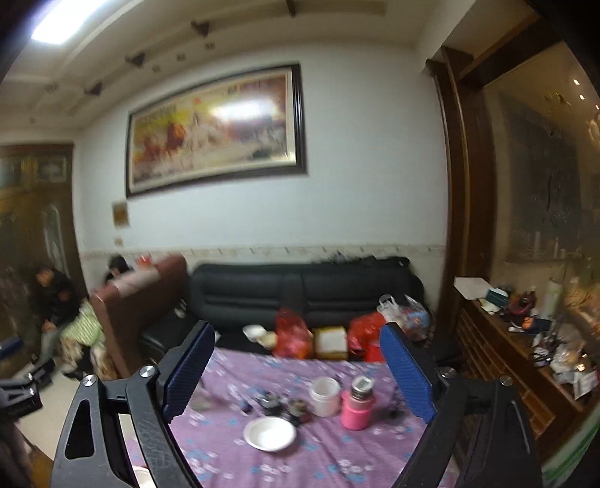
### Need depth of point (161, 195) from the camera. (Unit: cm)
187

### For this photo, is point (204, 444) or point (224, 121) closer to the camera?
point (204, 444)

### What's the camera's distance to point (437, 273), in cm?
175

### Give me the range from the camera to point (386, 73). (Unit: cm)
136

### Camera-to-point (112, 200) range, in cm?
196

